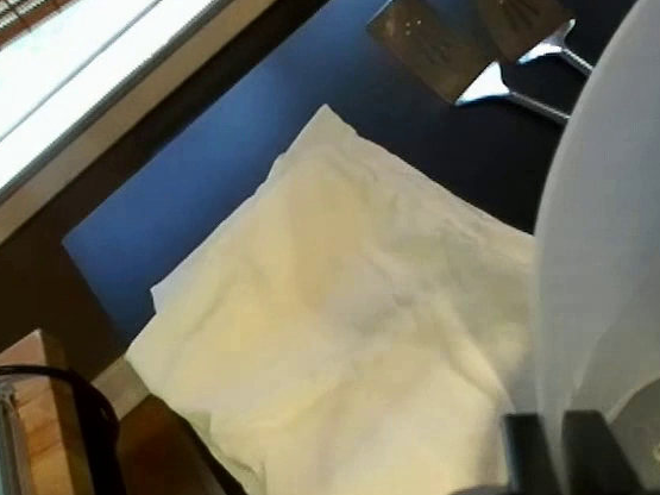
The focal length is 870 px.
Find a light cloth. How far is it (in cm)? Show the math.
Location: (331, 346)
Edges: (238, 480), (486, 215)
Size in the image = sqrt((486 - 238)**2 + (480 - 215)**2) = 363 px
True size ~ 24.4 cm
Depth = focal length * true size / size in the image = 870 * 24.4 / 363 = 58.5 cm
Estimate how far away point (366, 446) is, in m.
0.54
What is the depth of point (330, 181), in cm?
65.8
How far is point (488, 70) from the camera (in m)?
0.68
